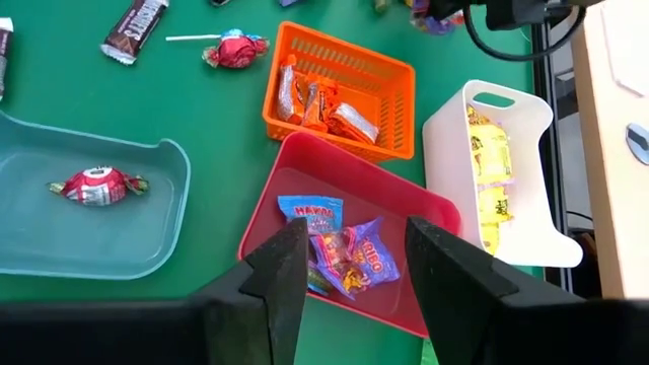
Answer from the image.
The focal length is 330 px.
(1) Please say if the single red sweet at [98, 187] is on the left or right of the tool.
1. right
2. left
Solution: 2. left
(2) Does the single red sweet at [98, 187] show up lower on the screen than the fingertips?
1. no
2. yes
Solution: 1. no
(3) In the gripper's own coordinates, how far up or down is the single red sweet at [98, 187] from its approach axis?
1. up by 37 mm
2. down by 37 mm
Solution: 2. down by 37 mm
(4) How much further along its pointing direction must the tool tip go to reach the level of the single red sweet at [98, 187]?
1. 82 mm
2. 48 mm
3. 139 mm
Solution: 3. 139 mm
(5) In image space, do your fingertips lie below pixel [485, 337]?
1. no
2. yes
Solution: 1. no
